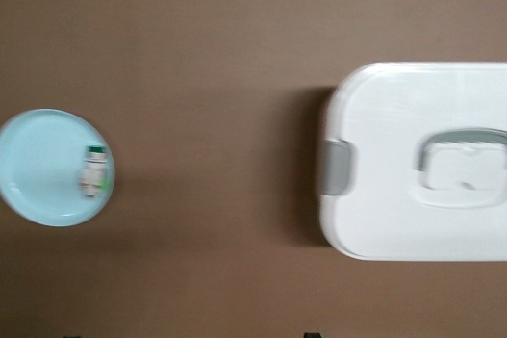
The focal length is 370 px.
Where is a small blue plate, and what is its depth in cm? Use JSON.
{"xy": [37, 162], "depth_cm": 58.7}
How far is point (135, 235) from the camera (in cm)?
62.1
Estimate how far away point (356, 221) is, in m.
0.46
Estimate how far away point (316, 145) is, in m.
0.59
